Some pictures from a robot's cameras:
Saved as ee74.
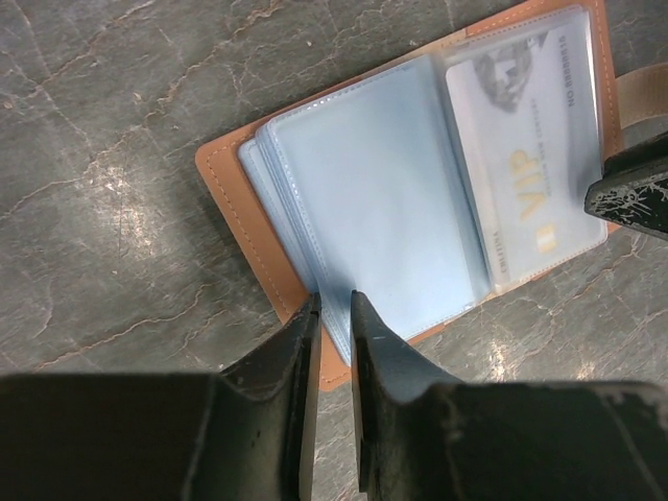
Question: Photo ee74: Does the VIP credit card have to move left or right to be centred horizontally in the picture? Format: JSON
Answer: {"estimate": "left"}

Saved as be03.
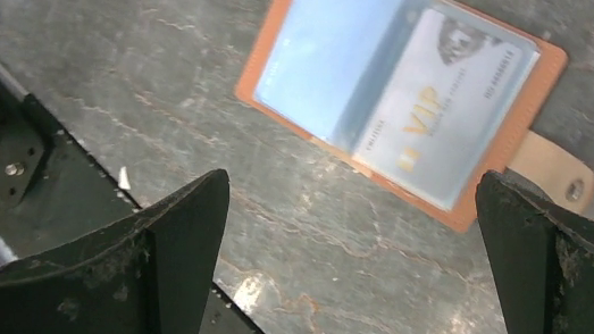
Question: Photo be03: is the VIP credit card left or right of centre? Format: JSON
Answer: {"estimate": "right"}

